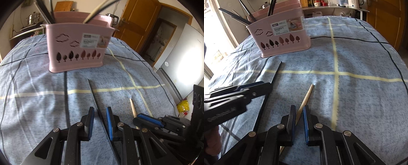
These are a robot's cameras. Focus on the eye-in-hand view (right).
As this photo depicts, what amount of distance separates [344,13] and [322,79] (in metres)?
1.423

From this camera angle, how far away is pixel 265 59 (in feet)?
0.736

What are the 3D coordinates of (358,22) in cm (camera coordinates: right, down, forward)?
(27.0, -30.0, 33.7)

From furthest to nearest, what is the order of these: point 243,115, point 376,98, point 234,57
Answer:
point 234,57
point 243,115
point 376,98

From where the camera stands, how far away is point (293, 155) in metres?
0.086

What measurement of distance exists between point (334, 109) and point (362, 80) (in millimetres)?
73

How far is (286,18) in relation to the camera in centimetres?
16.4

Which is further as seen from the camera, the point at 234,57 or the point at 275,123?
the point at 234,57

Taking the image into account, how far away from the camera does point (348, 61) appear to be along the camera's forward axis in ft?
0.551

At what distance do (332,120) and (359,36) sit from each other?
275 mm

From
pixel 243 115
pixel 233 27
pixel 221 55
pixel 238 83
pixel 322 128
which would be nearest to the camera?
pixel 322 128

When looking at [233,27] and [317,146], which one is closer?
[317,146]

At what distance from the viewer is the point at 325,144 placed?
54 millimetres

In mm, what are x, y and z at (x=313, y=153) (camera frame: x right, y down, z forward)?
(11, 84, 85)

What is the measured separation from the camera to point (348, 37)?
0.235 metres

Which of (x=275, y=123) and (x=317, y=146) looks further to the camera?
(x=275, y=123)

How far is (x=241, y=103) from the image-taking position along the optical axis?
0.076 m

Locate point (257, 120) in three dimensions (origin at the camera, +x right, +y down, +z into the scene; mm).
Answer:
(-77, 62, 125)

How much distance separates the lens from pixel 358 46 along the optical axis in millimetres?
198

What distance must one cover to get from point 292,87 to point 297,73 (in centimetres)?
3.3

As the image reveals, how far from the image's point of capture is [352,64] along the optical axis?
163 millimetres

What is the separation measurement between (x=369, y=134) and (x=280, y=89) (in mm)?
158
